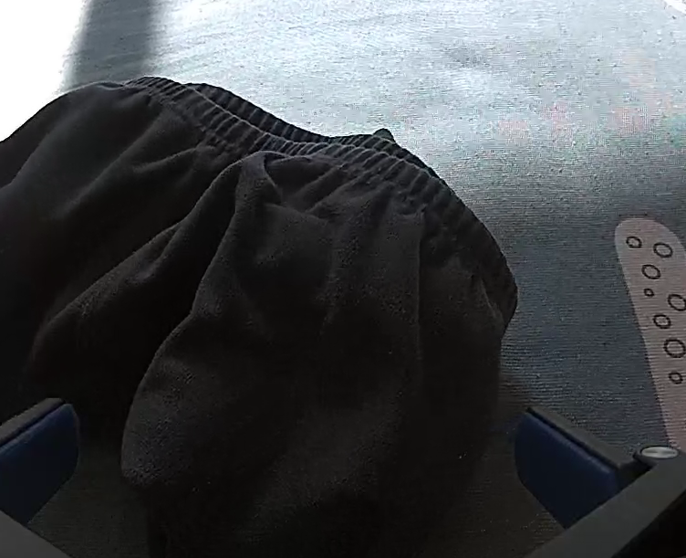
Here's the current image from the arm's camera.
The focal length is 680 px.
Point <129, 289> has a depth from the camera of 22.4 centimetres.
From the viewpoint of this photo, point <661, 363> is 25.7 centimetres away.
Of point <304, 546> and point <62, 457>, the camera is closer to point <62, 457>.
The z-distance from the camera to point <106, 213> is 25.9 centimetres.
